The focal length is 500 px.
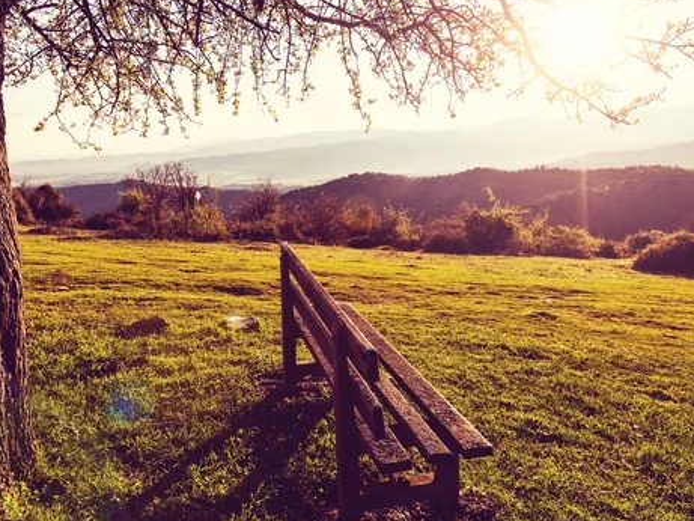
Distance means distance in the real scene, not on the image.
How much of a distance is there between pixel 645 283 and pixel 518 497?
1713 cm

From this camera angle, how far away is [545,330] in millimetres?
10781

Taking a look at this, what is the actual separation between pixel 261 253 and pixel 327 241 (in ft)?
30.7

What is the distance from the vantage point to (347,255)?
2350 cm

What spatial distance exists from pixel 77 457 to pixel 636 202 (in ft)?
263

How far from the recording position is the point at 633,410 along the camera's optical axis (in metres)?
6.84

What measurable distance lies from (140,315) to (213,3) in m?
6.08

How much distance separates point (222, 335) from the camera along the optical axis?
854 cm

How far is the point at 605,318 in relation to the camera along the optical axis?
12538mm

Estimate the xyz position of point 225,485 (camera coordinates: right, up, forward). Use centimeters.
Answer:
(-108, -198, 434)

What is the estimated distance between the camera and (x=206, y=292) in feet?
41.6

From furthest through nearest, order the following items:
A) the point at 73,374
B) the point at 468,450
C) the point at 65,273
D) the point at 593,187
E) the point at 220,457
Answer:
1. the point at 593,187
2. the point at 65,273
3. the point at 73,374
4. the point at 220,457
5. the point at 468,450

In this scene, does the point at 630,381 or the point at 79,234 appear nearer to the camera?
the point at 630,381

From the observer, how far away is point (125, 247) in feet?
68.7

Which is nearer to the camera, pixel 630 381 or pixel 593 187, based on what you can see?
pixel 630 381

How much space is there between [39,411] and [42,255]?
1359 cm

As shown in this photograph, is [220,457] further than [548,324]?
No

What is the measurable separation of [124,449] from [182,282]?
9.25 metres

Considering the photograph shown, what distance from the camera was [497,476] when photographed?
16.0 feet

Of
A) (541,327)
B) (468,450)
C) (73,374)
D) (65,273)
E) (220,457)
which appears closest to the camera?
(468,450)

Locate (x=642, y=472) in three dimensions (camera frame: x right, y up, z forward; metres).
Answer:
(2.91, -2.10, 5.26)

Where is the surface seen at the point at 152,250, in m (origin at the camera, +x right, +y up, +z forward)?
(-8.12, 0.41, 20.32)

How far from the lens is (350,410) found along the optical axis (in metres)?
3.79
